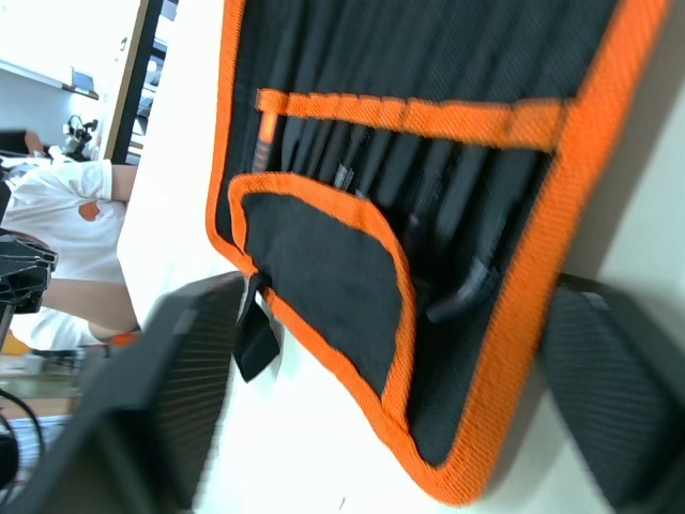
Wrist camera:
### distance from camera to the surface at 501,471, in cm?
It's about 9.6 cm away.

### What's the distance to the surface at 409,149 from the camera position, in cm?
Its depth is about 12.0 cm.

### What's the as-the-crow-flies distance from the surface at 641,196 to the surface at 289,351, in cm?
Straight line: 14.8 cm.

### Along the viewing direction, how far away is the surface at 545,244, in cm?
It's about 8.6 cm away.

